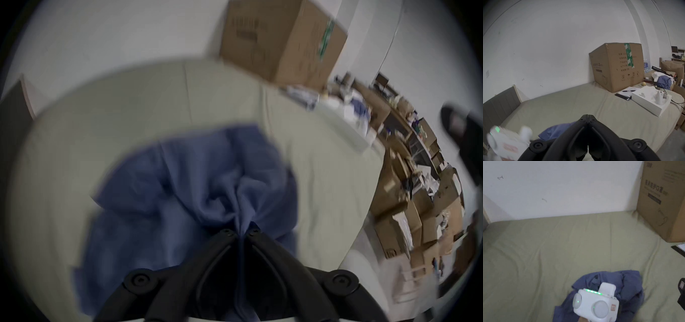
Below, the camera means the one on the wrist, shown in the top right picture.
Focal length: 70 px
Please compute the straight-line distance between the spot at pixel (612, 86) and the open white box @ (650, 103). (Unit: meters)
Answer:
Approximately 0.399 meters
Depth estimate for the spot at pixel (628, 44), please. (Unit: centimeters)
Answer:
Approximately 61.2 centimeters
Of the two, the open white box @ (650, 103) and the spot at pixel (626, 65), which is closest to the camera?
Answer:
The open white box @ (650, 103)
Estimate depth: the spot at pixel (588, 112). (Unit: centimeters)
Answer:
Approximately 48.6 centimeters
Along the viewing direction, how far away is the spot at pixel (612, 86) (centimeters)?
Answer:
Approximately 67.4 centimeters
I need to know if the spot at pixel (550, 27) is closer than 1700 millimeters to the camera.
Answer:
Yep
